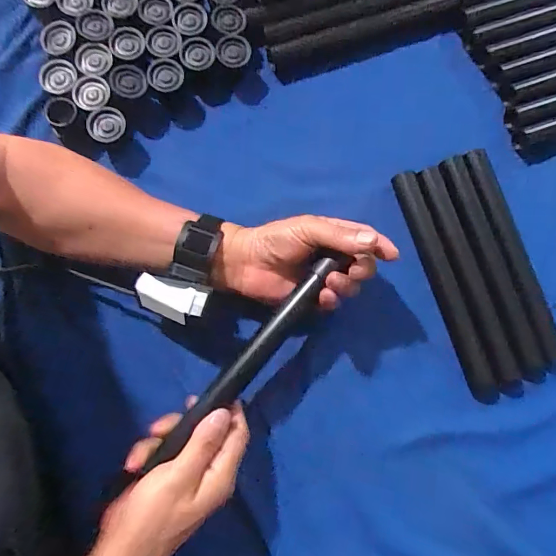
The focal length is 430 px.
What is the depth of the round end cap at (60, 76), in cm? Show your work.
Edge pixels: (38, 76), (77, 76)
Real size ≈ 3.7 cm
Size in the image = 77 − 38 = 39 px
Depth = focal length × real size ÷ size in the image = 430 × 3.7 ÷ 39 = 40.8 cm
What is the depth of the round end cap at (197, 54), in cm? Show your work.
Edge pixels: (179, 54), (215, 54)
Real size ≈ 3.6 cm
Size in the image = 215 − 179 = 36 px
Depth = focal length × real size ÷ size in the image = 430 × 3.6 ÷ 36 = 43.0 cm
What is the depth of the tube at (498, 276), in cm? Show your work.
Edge pixels: (459, 155), (548, 371)
Real size ≈ 23.2 cm
Size in the image = √((548 − 459)² + (371 − 155)²) = 234 px
Depth = focal length × real size ÷ size in the image = 430 × 23.2 ÷ 234 = 42.6 cm
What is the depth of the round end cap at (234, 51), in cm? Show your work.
Edge pixels: (215, 52), (252, 52)
Real size ≈ 3.6 cm
Size in the image = 252 − 215 = 37 px
Depth = focal length × real size ÷ size in the image = 430 × 3.6 ÷ 37 = 41.8 cm
